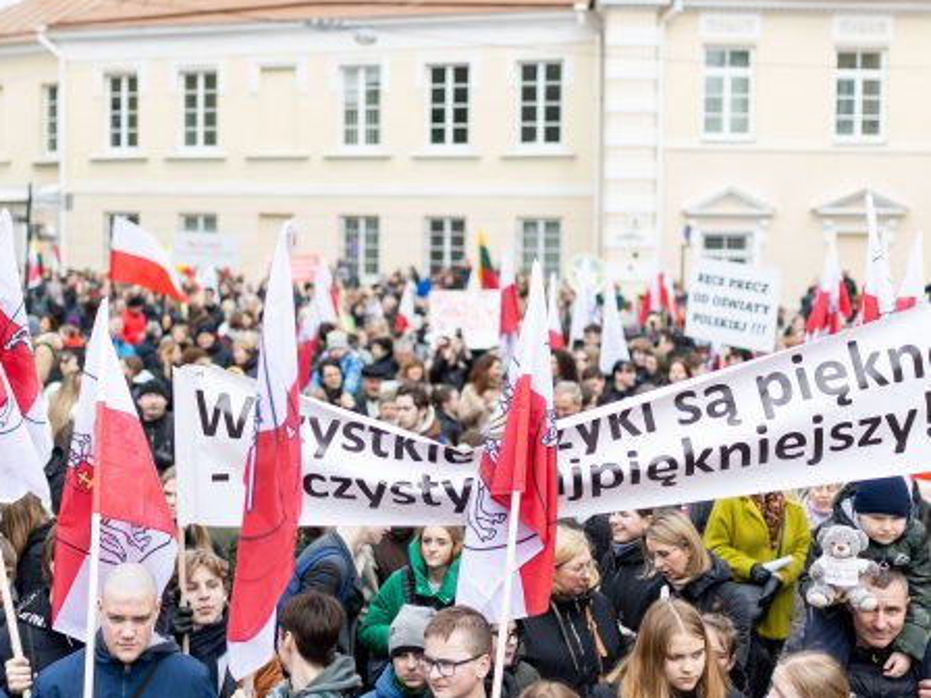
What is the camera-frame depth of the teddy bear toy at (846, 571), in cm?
649.6
